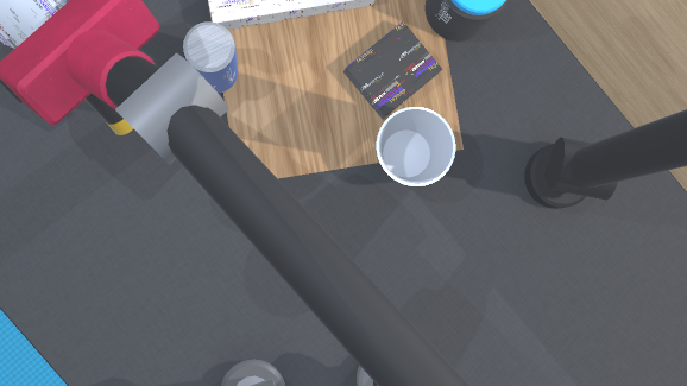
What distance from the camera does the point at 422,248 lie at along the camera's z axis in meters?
1.150

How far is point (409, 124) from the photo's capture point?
1.133m

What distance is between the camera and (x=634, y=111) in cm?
192.9

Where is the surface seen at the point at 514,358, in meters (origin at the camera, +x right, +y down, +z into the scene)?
(0.205, 0.198, 1.150)

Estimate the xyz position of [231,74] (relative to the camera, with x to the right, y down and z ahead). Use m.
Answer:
(-0.123, -0.131, 1.074)

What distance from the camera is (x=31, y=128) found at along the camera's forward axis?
1.123 meters

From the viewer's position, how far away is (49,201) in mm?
1118

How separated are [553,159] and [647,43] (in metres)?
0.724

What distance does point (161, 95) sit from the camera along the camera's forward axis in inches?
28.74

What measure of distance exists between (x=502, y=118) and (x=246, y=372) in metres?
0.428

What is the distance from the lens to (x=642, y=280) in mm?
1170

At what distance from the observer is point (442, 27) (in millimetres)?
1133

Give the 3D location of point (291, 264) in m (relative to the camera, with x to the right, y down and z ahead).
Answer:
(-0.036, 0.049, 0.669)

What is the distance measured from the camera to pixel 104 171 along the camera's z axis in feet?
3.694
